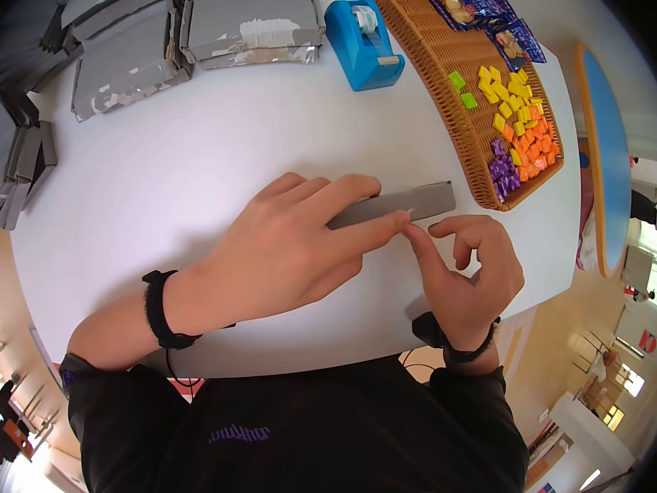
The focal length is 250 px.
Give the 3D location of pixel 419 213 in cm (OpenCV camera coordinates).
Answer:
(7.3, -2.7, 19.2)

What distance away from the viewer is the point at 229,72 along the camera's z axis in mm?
210

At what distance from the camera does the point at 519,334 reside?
1.566 meters

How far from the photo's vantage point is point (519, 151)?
0.918 ft

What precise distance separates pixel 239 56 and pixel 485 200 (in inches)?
12.99

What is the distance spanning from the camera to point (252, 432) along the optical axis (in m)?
0.192

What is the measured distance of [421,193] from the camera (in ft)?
0.625

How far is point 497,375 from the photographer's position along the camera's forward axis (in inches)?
11.88

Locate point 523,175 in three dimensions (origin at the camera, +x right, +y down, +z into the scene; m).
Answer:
(0.294, -0.108, 0.286)

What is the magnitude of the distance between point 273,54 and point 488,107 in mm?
292

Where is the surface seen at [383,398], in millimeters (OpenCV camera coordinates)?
(74, 195, 280)

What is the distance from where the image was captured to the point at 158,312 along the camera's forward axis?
16.6cm

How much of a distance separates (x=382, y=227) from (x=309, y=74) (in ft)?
0.633

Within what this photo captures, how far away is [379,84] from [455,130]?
0.110m

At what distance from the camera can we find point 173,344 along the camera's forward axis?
180mm

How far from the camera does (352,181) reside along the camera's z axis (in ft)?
0.537
